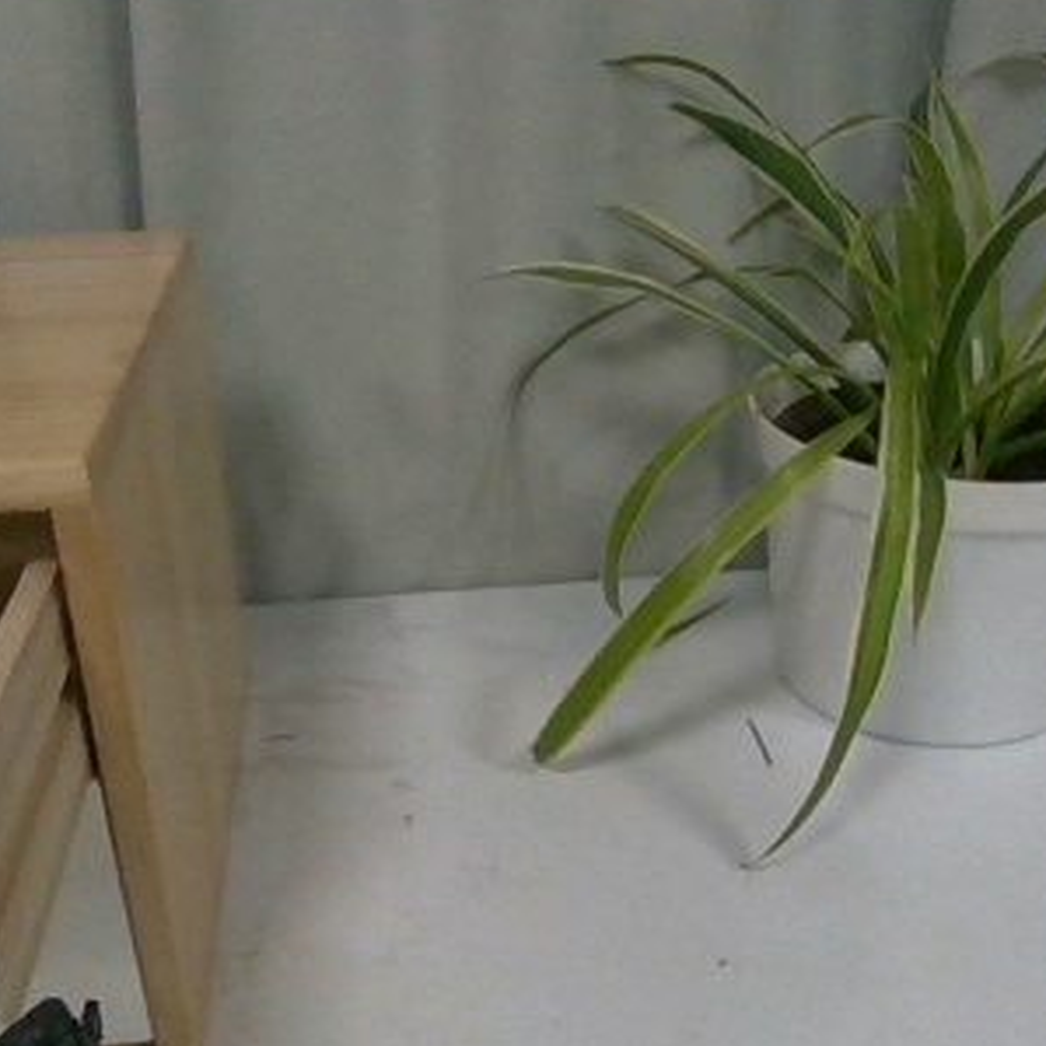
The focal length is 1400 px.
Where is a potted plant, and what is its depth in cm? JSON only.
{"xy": [953, 386], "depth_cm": 56.7}
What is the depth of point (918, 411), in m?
0.539
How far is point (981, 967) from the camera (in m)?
0.494
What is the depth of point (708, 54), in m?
0.614
